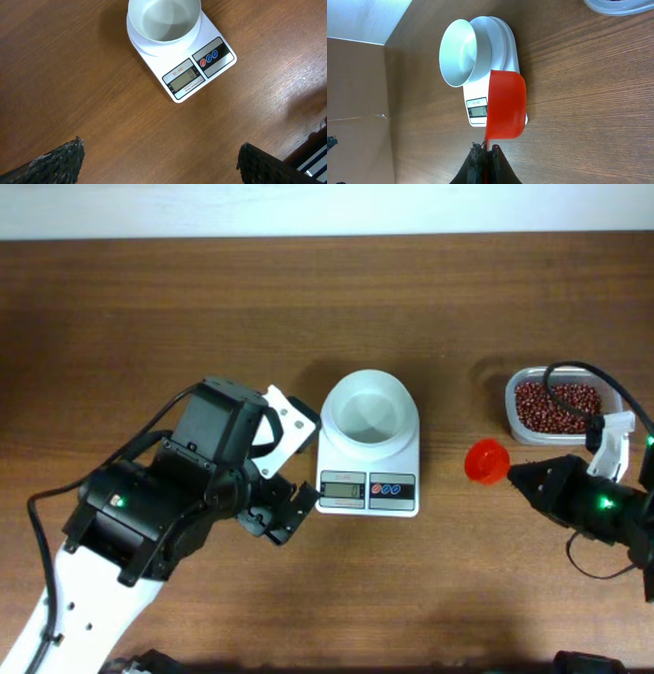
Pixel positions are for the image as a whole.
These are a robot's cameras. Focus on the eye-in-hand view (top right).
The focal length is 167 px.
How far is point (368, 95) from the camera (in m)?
0.880
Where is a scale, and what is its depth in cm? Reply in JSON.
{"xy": [509, 51], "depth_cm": 29.1}
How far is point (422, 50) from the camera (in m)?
0.600
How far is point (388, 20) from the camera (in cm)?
76.1
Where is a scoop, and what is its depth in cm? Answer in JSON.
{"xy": [505, 104], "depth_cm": 9.6}
